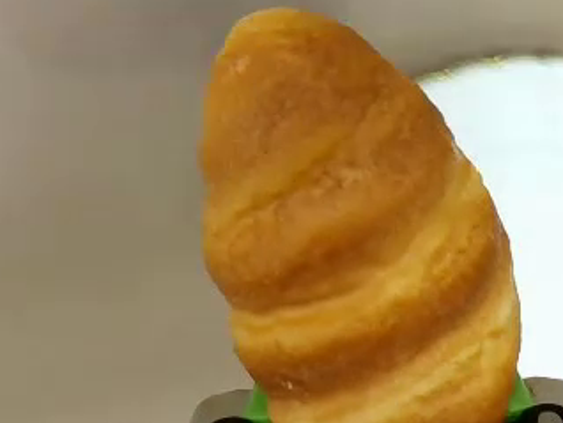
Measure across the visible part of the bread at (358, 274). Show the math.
True size ≈ 5.0 cm
Edge pixels: (230, 321), (500, 223)
Apparent size = √((500 − 230)² + (321 − 223)²) = 287 px
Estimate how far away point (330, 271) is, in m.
0.099
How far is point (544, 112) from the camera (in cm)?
25.0
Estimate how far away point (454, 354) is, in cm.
10.3
